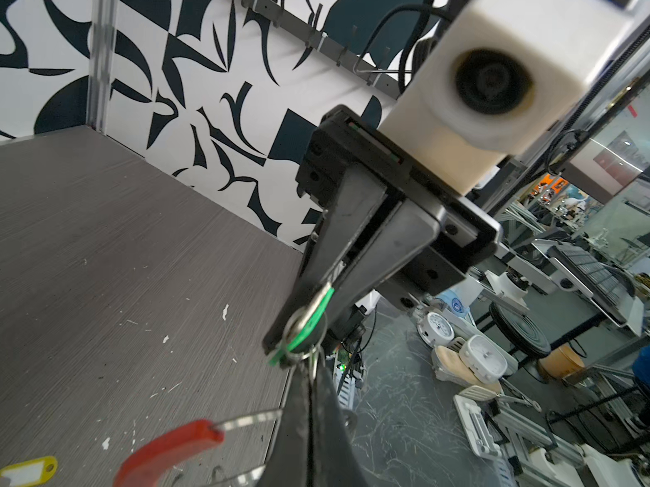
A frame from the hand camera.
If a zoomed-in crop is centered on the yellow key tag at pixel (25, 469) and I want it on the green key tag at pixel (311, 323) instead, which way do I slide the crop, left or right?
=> right
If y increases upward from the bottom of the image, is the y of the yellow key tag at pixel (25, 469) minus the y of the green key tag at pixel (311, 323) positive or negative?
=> negative
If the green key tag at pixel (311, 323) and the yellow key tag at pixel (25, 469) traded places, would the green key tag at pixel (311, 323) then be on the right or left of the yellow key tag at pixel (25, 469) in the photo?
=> left
